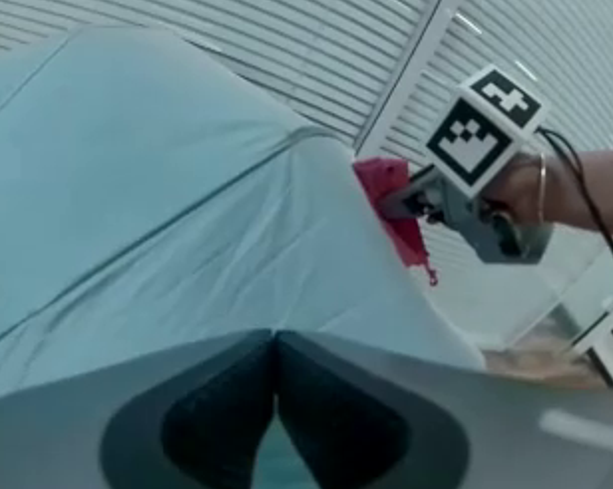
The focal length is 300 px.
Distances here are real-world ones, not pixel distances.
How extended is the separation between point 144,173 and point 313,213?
10.5cm

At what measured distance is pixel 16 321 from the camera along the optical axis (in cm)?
10.4

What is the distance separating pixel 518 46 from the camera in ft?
1.559

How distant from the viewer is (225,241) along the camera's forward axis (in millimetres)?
158

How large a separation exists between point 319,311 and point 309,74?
17.89 inches

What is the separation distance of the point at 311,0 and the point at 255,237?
1.491 ft

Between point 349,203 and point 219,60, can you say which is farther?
point 219,60

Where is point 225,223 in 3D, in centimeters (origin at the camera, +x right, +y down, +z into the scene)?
(-4.4, -1.1, 16.1)

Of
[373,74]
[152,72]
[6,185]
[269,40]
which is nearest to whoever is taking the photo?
[6,185]

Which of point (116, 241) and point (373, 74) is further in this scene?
point (373, 74)

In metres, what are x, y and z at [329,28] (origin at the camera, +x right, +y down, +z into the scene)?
(0.049, -0.361, 0.427)

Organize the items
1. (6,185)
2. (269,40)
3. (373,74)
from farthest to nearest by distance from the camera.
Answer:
(373,74), (269,40), (6,185)

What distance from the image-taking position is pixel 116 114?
16.0 centimetres

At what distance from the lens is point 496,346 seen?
4.372 ft

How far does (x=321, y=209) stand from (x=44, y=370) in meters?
0.173

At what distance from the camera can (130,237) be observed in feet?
0.451

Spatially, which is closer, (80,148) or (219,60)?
(80,148)

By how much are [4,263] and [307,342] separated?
0.150 metres

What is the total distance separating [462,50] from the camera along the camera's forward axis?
1.553 ft

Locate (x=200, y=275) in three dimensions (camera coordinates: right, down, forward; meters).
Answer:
(-0.053, 0.017, 0.147)

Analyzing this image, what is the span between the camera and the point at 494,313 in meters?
1.117

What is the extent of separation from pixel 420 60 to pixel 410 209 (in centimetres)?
33.8

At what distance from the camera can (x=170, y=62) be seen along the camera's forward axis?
7.75 inches
